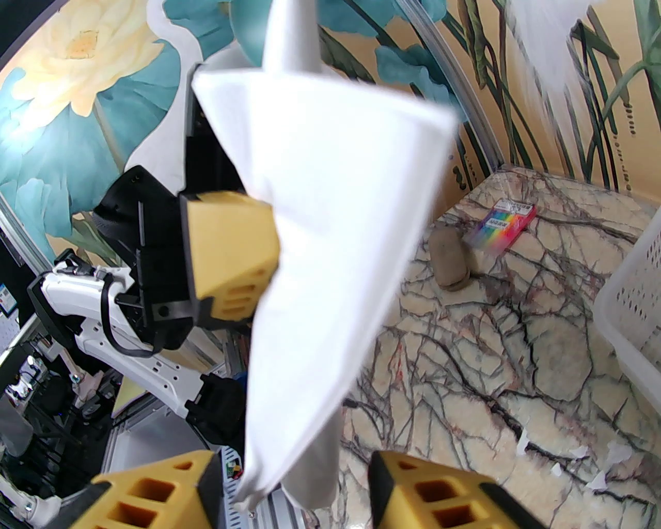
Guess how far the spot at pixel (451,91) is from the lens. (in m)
around 0.674 m
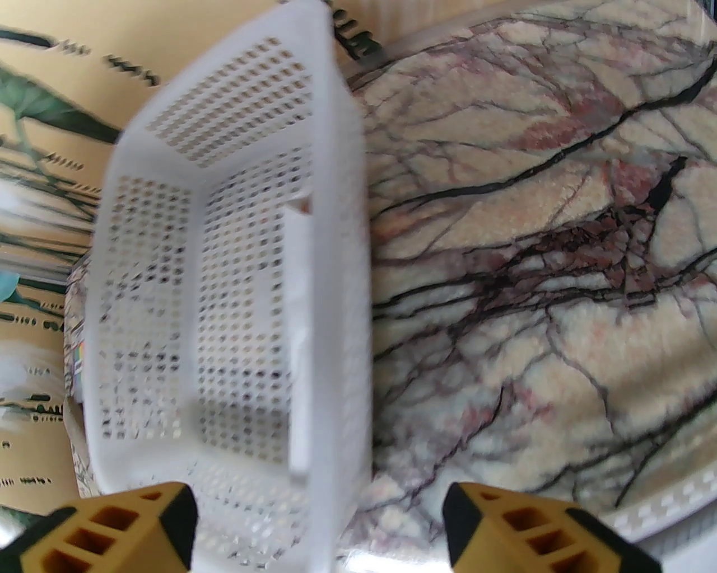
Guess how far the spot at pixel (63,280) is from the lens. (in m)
around 0.714 m
